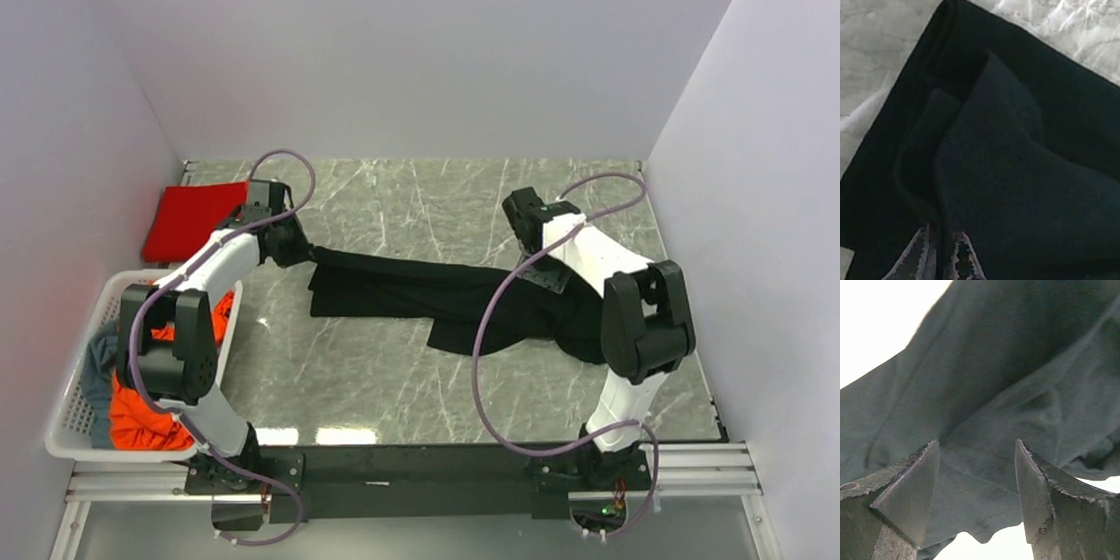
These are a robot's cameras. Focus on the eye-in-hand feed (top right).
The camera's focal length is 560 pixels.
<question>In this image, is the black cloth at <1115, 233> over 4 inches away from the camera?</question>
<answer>yep</answer>
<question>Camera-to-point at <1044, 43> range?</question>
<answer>8.9 inches or so.</answer>
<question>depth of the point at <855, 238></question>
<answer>8.6 inches, roughly.</answer>
